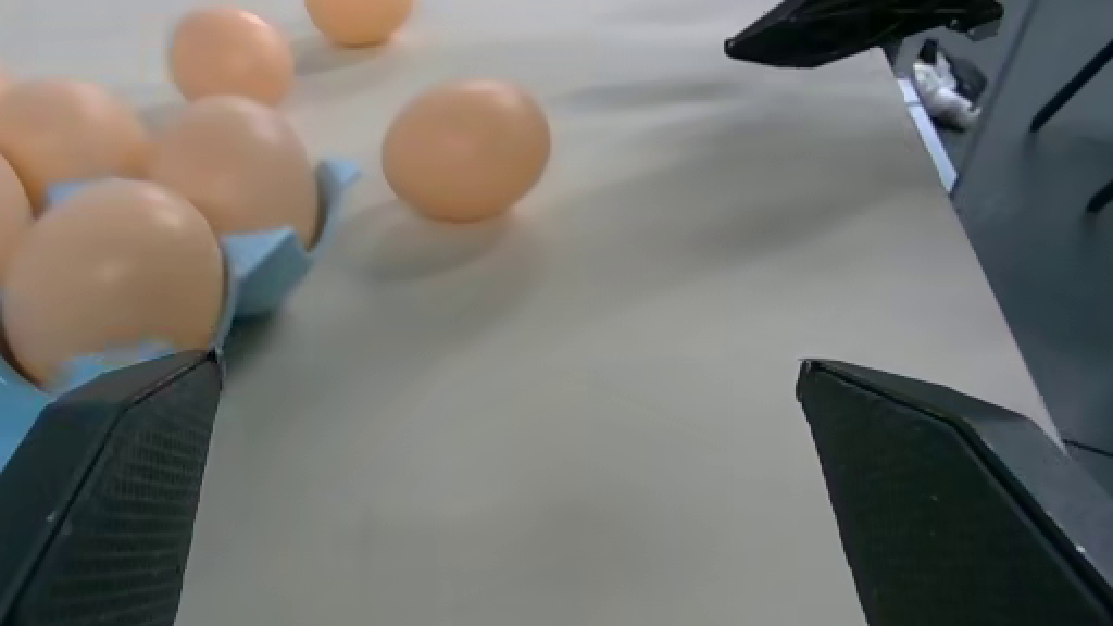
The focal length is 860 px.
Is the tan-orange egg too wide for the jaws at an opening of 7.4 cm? Nope.
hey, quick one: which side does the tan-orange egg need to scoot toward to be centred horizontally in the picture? Right.
